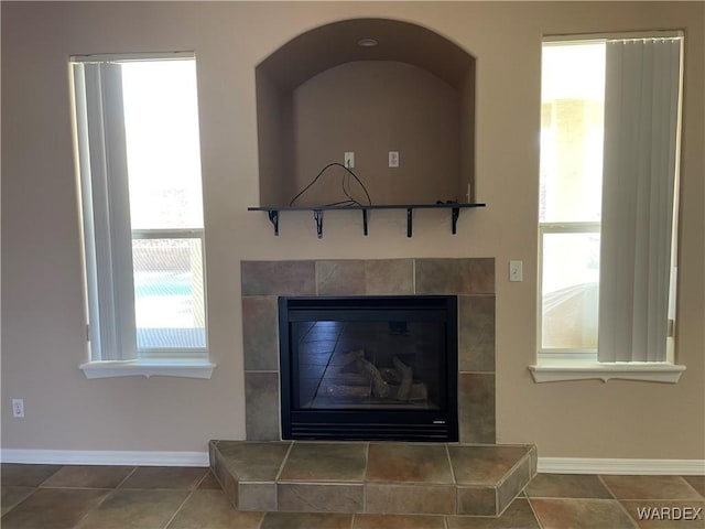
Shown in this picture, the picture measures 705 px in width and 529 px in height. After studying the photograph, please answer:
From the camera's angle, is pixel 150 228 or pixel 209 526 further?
pixel 150 228

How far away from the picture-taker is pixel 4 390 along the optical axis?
2596 millimetres

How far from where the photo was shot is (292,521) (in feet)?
6.75

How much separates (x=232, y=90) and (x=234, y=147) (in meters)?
0.29

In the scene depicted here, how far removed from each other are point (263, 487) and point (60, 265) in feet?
5.44

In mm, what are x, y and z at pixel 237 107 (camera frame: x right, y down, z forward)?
(-614, -837, 2391)

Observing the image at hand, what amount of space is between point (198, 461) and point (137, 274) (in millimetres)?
1112

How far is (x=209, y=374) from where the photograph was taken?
2.50 m

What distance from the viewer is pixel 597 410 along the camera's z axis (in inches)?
94.2

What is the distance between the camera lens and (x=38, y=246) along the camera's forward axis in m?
2.52

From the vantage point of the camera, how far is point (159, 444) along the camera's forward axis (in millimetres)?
2559

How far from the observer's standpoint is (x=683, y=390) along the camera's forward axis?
2359mm

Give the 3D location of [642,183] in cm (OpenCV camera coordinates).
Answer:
(148, -41, 228)

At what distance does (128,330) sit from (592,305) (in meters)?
2.57

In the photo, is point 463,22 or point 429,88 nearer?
point 463,22

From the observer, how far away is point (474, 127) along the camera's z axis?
2.36 metres

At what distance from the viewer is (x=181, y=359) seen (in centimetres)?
257

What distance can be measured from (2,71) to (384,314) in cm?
249

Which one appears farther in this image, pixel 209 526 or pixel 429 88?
pixel 429 88

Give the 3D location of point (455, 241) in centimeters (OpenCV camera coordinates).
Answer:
(55, -12, 239)

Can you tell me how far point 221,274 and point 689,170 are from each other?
249 cm
